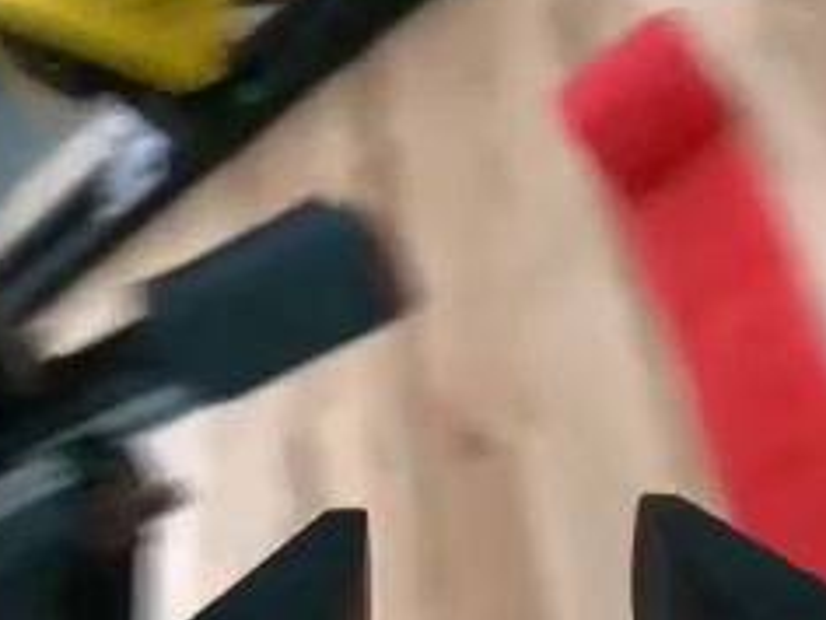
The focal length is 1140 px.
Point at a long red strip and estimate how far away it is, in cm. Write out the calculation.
Location: (803, 467)
Endpoints: (695, 389), (820, 334)
Apparent size = √((820 − 695)² + (389 − 334)²) = 137 px
Physical size ≈ 4.2 cm
Distance from the camera = focal length × physical size / apparent size = 1140 × 4.2 / 137 = 34.9 cm
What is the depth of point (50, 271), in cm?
74.7
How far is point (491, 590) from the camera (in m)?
0.389
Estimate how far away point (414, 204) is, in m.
0.530
